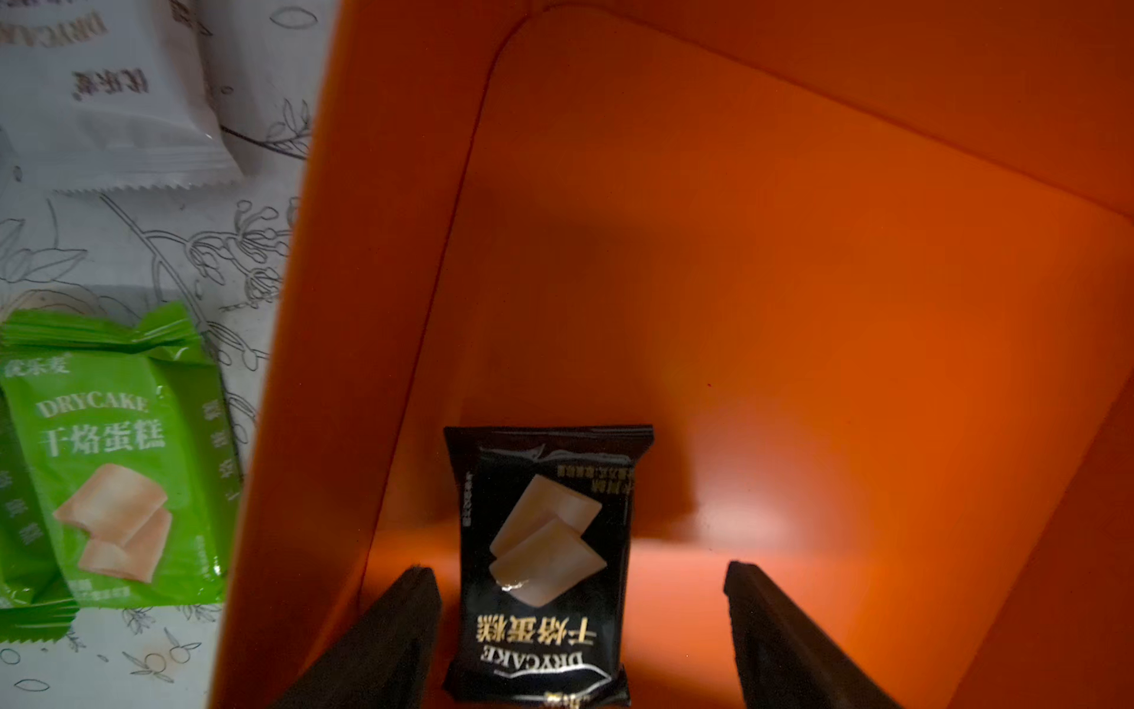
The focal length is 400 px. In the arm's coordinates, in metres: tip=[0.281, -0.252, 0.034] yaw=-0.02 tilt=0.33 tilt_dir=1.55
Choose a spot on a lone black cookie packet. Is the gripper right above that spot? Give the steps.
Lone black cookie packet: at (545, 539)
Going straight down, the gripper lands at: (573, 568)
Gap right in the picture: about -0.007 m
Gap up in the picture: about 0.008 m
Picture right, in the arm's axes = (cos(yaw), sin(yaw)) = (cos(-0.02), sin(-0.02)) = (1.000, -0.020)
Picture up, in the arm's axes = (-sin(yaw), cos(yaw)) = (0.020, 1.000)
Move = gap right * picture right + gap up * picture up = -0.007 * (1.000, -0.020) + 0.008 * (0.020, 1.000) = (-0.007, 0.008) m
Goal = tip + move = (0.281, -0.252) + (-0.007, 0.008) = (0.274, -0.244) m
Length of the move = sqrt((-0.007)^2 + 0.008^2) = 0.011 m
Lined up (within 0.02 m)? 0.011 < 0.02, so yes
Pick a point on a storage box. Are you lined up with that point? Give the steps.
Storage box: at (798, 276)
Going straight down, the gripper lands at: (573, 568)
Gap right in the picture: about 0.059 m
Gap up in the picture: about 0.068 m
Picture right, in the arm's axes = (cos(yaw), sin(yaw)) = (cos(-0.02), sin(-0.02)) = (1.000, -0.020)
Picture up, in the arm's axes = (-sin(yaw), cos(yaw)) = (0.020, 1.000)
Move = gap right * picture right + gap up * picture up = 0.059 * (1.000, -0.020) + 0.068 * (0.020, 1.000) = (0.060, 0.067) m
Goal = tip + move = (0.281, -0.252) + (0.060, 0.067) = (0.341, -0.185) m
Length of the move = sqrt(0.060^2 + 0.067^2) = 0.090 m
Lined up (within 0.02 m)? 0.090 >= 0.02, so no
